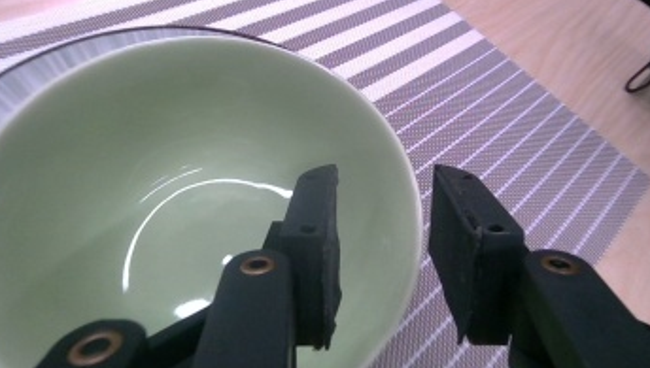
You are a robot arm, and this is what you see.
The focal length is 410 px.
what depth is the bowl seen at (163, 193) at Relative to the camera, the bowl seen at (163, 193) sits at a depth of 17.3 cm.
Please estimate how far the spot at pixel (433, 361) lies from the bowl seen at (163, 193). Going straight from the spot at pixel (433, 361) to the bowl seen at (163, 193) covers 13.5 cm.
Camera-to-spot at pixel (643, 217) range? Measured from the camera, the spot at pixel (643, 217) is 24.2 cm away.
Need depth of the spot at pixel (433, 361) from the camera. The depth at the spot at pixel (433, 361) is 17.7 cm.
I wonder if the spot at pixel (599, 225) is further away from the camera than the spot at pixel (108, 199). Yes.
